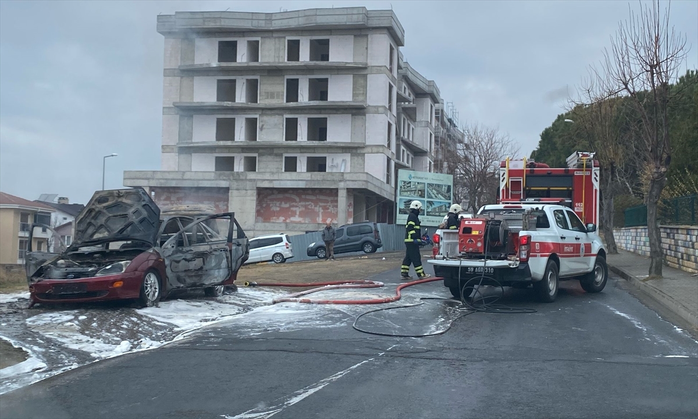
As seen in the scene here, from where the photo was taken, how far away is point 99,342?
26.9 feet

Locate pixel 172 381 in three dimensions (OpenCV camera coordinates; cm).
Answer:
(-170, 166, 644)

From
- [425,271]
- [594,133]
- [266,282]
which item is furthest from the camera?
[594,133]

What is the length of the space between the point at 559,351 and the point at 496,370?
52.9 inches

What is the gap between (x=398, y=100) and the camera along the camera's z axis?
188ft

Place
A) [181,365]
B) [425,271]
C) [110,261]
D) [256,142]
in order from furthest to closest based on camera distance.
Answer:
[256,142] > [425,271] > [110,261] > [181,365]

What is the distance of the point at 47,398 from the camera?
19.5 ft

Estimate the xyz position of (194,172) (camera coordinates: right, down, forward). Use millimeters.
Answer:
(-10449, -2519, 45219)

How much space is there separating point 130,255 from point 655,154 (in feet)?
38.0

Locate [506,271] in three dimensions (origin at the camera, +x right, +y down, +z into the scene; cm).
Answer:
(267, 105, 1134)

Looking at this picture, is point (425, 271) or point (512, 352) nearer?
point (512, 352)

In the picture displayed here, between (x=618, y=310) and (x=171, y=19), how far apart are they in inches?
775

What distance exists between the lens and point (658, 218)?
67.2 ft

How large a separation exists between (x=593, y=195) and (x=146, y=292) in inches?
466

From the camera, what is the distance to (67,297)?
9836mm

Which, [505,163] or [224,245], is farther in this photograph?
[505,163]

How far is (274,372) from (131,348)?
237 cm

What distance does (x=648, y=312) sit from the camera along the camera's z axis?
36.3 feet

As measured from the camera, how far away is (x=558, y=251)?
1213 centimetres

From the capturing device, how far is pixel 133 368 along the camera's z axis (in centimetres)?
700

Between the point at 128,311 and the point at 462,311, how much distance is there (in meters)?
5.24

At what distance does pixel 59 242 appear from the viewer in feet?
38.0
